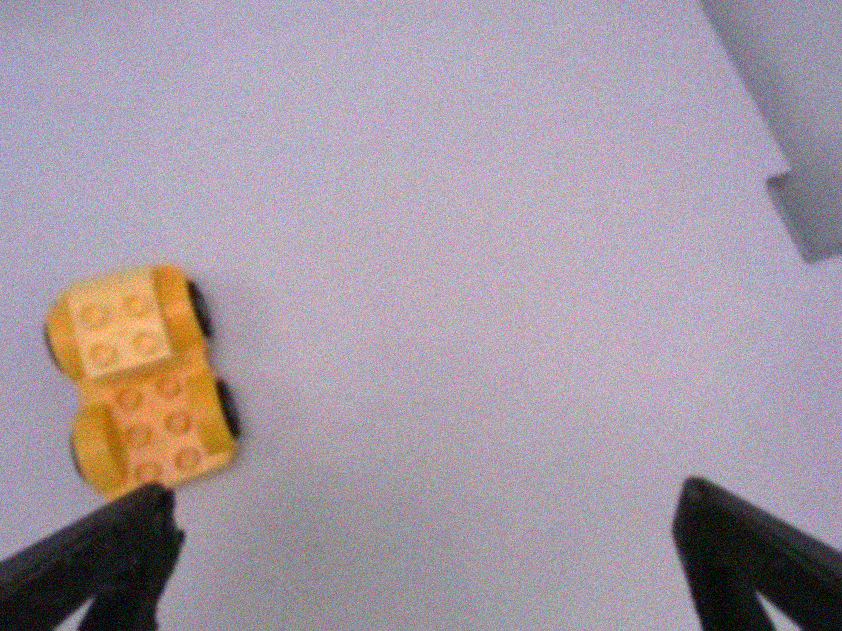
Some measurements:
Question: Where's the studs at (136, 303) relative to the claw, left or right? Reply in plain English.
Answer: Should be left.

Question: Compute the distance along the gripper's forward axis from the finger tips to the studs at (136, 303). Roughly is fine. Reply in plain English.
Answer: Still 12 cm.

